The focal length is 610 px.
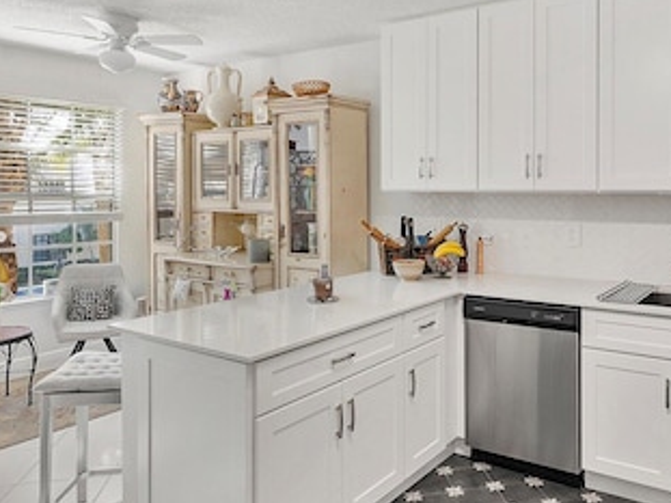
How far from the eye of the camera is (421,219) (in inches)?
159

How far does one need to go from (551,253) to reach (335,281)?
126 centimetres

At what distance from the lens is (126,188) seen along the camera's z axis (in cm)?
560

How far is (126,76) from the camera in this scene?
218 inches

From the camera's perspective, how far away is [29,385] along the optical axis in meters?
4.82

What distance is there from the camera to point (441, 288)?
10.4ft

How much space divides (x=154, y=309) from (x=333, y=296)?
291 cm

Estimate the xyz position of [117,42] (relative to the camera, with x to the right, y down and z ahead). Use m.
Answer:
(-1.23, -1.23, 3.75)

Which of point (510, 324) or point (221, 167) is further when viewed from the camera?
point (221, 167)

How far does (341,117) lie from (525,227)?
1.44m

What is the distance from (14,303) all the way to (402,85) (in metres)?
3.37

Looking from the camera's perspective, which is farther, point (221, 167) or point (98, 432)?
point (221, 167)

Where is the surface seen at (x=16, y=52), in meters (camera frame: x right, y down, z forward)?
(-2.30, -1.49, 4.93)

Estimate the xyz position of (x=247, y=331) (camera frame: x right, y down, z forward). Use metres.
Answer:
(-0.30, 0.28, 2.34)

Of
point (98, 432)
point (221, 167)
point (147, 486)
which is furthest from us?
point (221, 167)

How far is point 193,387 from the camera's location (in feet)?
7.30

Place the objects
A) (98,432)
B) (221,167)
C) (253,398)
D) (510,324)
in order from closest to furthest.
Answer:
(253,398) → (510,324) → (98,432) → (221,167)

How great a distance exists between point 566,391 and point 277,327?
54.3 inches

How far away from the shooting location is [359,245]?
4278mm

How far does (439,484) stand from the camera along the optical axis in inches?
116

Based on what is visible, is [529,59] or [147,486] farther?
[529,59]

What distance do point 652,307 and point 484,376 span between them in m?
0.91

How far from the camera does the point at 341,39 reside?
4252 millimetres
